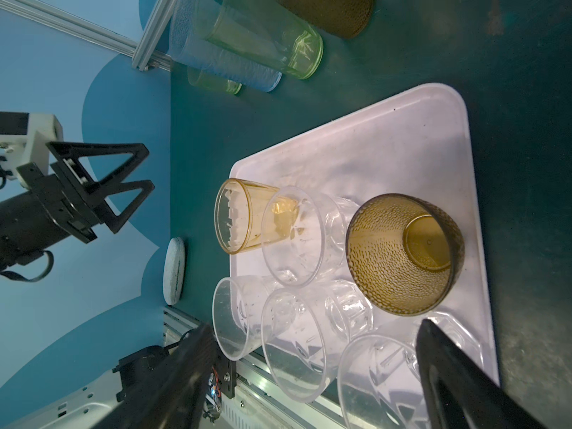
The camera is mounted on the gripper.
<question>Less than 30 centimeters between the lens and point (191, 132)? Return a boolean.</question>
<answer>False</answer>
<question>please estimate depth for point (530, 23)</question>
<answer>Maybe 15.0 centimeters.</answer>
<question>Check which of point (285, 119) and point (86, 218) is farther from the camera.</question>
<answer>It would be point (285, 119).</answer>
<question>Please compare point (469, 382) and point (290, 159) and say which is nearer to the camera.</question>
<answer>I'd say point (469, 382).</answer>
